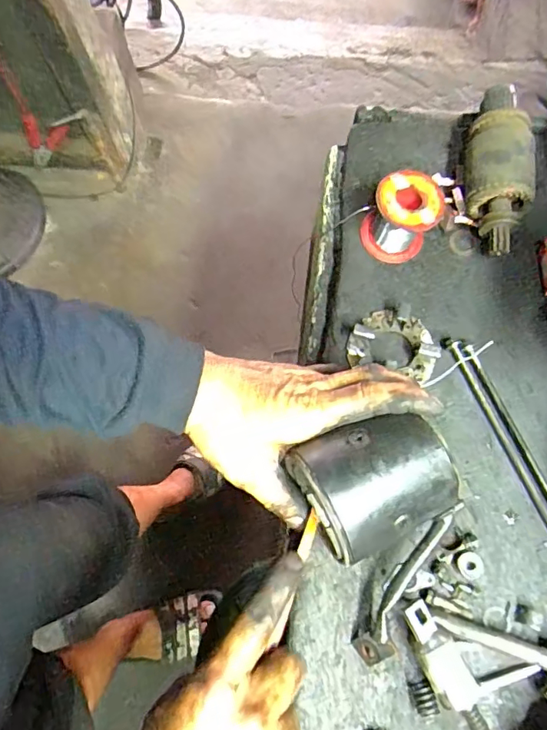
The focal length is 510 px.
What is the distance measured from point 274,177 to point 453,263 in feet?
3.566

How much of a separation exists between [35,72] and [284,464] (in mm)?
1129

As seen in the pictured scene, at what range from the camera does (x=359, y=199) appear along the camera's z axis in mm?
451

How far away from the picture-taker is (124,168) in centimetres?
136.0

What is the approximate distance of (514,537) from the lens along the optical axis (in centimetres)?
36.0

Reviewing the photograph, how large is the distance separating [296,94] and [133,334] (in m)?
1.676

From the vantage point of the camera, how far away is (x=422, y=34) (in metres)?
2.217

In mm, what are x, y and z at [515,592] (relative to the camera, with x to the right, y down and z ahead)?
(163, 153, 345)

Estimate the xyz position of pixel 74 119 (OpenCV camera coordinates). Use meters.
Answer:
(-0.460, -0.569, 1.186)

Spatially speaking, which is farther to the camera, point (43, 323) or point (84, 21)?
point (84, 21)

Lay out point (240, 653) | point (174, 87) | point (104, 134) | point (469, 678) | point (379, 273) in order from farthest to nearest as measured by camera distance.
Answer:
point (174, 87) → point (104, 134) → point (379, 273) → point (469, 678) → point (240, 653)

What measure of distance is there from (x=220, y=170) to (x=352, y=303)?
3.813 feet

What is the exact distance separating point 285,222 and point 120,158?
459 millimetres

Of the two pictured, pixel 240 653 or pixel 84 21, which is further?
pixel 84 21

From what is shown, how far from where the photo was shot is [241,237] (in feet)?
4.564

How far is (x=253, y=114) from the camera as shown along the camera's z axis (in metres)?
1.463

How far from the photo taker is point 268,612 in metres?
0.302

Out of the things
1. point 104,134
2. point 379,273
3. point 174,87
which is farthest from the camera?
point 174,87

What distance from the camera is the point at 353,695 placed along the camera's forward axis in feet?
1.082

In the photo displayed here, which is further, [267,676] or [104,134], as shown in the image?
[104,134]

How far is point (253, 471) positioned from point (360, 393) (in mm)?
86

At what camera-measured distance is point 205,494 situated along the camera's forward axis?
1.059m

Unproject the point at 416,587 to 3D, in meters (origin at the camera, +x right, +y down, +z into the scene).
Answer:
(0.097, 0.152, 0.350)
